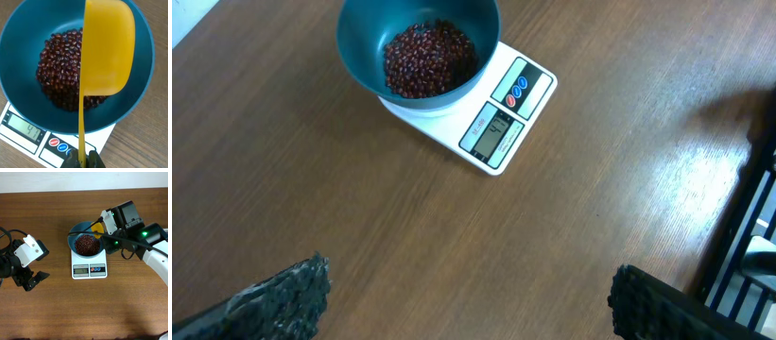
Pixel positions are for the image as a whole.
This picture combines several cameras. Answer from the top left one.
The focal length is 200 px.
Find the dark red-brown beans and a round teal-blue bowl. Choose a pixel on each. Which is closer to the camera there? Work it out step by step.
Dark red-brown beans: pixel (57, 68), depth ≈ 27.0 cm
Round teal-blue bowl: pixel (14, 50), depth ≈ 24.1 cm
Comparison: 24.1 < 27.0
Answer: round teal-blue bowl
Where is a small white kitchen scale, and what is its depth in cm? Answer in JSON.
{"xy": [28, 132], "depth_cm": 29.2}
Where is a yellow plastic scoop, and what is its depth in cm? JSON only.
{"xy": [105, 44], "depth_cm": 11.3}
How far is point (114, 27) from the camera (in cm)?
11.3
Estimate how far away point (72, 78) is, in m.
0.27
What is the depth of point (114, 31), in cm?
11.3
